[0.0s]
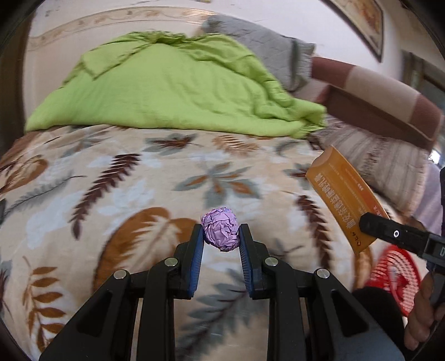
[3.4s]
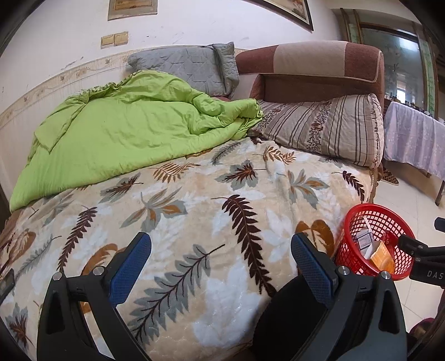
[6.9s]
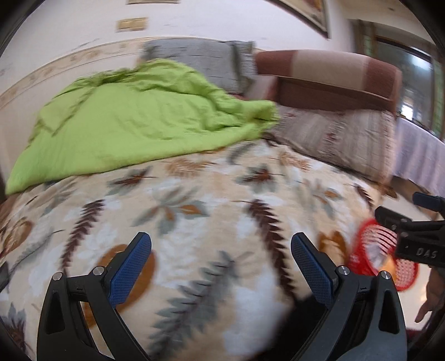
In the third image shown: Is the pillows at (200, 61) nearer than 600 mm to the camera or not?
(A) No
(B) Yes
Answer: A
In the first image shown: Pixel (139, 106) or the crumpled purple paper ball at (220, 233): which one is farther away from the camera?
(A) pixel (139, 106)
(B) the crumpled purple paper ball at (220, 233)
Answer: A
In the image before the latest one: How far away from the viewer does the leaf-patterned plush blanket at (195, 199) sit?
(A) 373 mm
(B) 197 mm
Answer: A
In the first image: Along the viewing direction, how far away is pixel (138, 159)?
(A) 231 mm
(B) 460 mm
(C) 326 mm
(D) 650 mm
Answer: C
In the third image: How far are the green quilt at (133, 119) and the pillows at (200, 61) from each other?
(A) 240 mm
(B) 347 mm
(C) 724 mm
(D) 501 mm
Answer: D
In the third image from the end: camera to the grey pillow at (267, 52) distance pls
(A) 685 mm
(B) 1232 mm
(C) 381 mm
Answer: A
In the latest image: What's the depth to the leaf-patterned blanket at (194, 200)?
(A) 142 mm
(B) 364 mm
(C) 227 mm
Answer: B
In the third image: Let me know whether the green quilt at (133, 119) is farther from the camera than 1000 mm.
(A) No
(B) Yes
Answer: A
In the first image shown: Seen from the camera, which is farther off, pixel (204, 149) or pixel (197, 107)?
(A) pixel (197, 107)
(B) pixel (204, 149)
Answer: A
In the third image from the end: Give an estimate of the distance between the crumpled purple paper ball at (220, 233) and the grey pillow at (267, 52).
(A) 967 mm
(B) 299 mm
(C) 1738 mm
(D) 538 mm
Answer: A
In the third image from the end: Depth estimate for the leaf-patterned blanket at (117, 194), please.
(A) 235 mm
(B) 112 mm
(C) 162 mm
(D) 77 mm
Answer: A
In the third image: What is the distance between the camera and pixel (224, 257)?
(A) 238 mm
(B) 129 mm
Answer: A
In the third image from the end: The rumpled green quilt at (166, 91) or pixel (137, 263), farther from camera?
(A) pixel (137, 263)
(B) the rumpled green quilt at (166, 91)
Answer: B
